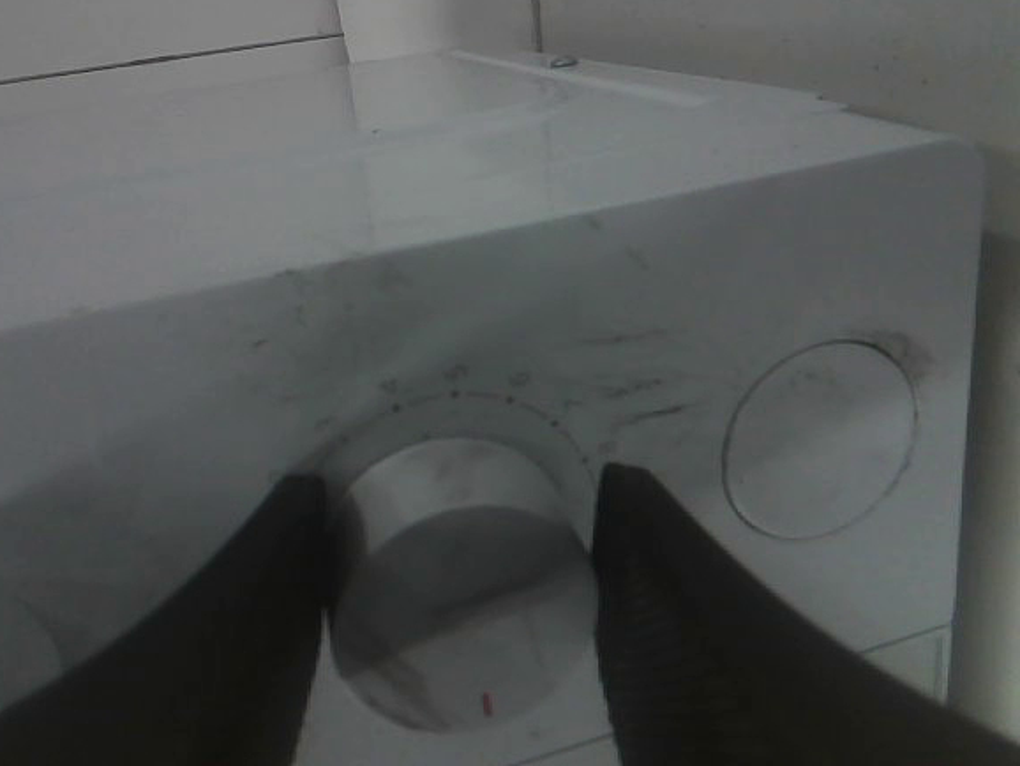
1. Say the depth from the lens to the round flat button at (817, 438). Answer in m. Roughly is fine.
0.14
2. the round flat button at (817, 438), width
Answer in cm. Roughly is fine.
4
